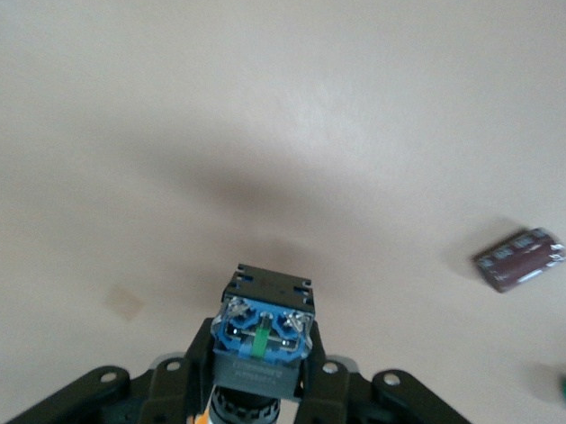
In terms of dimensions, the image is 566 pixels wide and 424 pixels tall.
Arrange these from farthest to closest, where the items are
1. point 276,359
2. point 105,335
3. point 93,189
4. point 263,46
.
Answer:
point 105,335
point 93,189
point 263,46
point 276,359

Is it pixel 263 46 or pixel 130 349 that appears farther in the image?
pixel 130 349

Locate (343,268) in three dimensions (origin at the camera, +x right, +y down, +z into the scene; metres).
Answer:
(0.049, 0.046, 0.283)

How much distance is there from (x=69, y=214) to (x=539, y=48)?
380mm

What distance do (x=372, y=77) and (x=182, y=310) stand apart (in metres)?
0.240

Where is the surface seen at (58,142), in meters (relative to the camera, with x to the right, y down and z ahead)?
(-0.175, -0.054, 0.271)

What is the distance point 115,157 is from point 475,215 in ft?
0.939

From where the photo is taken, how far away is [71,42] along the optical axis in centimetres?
25.7

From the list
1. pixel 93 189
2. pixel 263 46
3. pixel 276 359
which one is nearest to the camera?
pixel 276 359

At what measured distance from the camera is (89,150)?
0.271 metres

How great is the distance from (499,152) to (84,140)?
0.321 m

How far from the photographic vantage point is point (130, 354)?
0.994 feet

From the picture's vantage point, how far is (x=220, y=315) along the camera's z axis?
0.130 m

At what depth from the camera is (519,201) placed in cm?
26.9

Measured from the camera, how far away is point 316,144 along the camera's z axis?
0.872 ft

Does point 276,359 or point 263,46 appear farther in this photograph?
point 263,46

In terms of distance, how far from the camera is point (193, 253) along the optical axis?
0.284 metres

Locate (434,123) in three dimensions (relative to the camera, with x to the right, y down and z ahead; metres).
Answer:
(0.114, -0.066, 0.261)

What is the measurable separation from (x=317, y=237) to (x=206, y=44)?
0.167m

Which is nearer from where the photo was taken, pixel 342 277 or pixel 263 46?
pixel 263 46

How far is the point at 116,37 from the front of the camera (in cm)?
25.5

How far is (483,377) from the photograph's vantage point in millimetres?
298

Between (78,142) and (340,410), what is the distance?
27.2 cm
